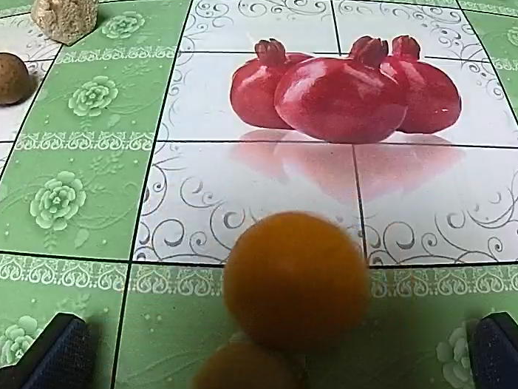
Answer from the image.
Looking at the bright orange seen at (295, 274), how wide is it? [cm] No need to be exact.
3 centimetres
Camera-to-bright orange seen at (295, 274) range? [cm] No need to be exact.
9 centimetres.
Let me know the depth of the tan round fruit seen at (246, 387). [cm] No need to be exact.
About 10 centimetres from the camera.
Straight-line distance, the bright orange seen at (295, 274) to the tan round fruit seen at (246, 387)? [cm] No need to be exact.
Somewhere around 3 centimetres.
